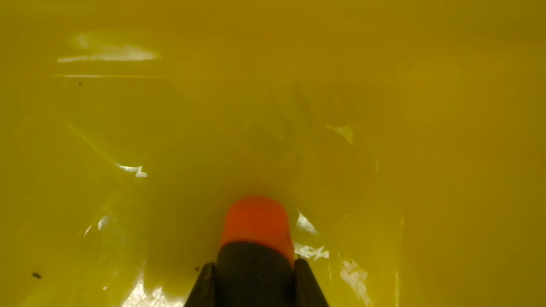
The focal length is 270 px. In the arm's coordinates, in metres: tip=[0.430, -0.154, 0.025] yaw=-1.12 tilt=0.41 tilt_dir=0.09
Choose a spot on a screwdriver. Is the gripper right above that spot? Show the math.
Screwdriver: at (257, 226)
Going straight down, the gripper lands at: (254, 281)
Gap right in the image ≈ 0.000 m
Gap up in the image ≈ 0.022 m
Image right, in the arm's axes = (cos(yaw), sin(yaw)) = (cos(-1.12), sin(-1.12)) = (0.436, -0.900)
Image up, in the arm's axes = (-sin(yaw), cos(yaw)) = (0.900, 0.436)
Move = gap right × image right + gap up × image up = 0.000 × (0.436, -0.900) + 0.022 × (0.900, 0.436) = (0.020, 0.010) m
New position = tip + move = (0.430, -0.154) + (0.020, 0.010) = (0.450, -0.144) m
Length of the move = √(0.020² + 0.010²) = 0.022 m
Lined up (within 0.02 m)? 0.022 ≥ 0.02, so no
